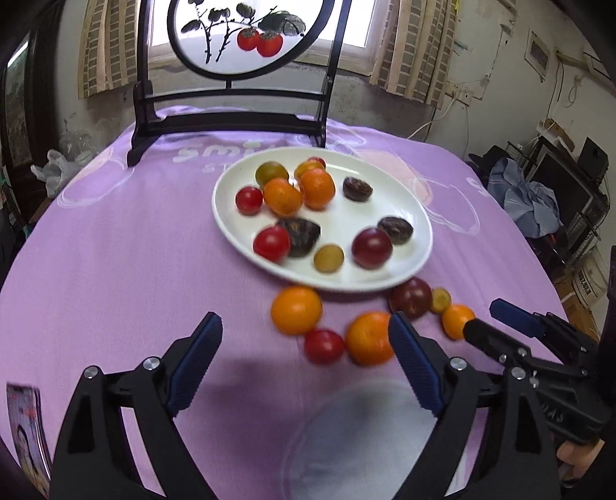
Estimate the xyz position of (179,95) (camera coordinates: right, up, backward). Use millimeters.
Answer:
(-222, 280, -307)

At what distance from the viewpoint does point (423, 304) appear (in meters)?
0.19

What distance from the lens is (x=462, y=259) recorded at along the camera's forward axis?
0.27 meters

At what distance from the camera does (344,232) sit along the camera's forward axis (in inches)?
10.46

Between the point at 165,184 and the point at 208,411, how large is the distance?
0.938ft

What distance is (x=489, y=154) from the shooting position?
860 mm

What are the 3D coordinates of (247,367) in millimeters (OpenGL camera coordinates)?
(-42, -86, -159)

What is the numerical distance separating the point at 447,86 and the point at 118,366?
1.39m

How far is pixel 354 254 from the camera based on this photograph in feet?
0.72

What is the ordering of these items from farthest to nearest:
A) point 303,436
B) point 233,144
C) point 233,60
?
point 233,144 → point 233,60 → point 303,436

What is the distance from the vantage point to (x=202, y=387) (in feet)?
0.47

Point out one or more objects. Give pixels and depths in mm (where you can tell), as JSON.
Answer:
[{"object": "white plate", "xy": [419, 230], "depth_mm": 263}, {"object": "small yellow fruit", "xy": [328, 259], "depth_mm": 207}, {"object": "red tomato", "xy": [271, 243], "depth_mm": 186}, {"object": "round painted screen", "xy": [247, 54], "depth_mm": 269}, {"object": "printed card", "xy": [23, 423]}]

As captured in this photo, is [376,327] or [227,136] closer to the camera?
[376,327]

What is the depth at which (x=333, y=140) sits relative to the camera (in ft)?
1.46

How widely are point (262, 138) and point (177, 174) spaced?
185 mm

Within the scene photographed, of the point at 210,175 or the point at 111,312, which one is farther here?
the point at 210,175

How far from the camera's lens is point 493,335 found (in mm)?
108

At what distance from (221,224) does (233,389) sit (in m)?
0.14
